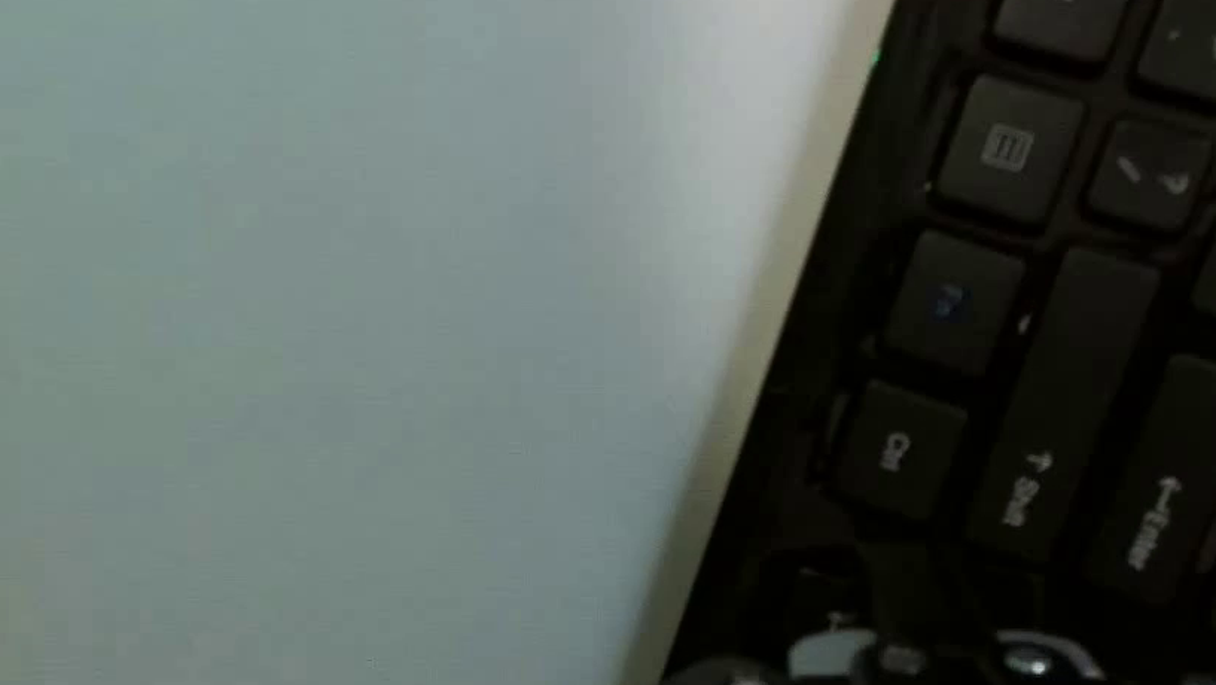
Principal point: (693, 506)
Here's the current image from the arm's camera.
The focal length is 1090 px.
- Give the position of the Ctrl key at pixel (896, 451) in the camera frame (x right, y up, z backward), in centimetres.
= (3.1, 0.8, -16.9)
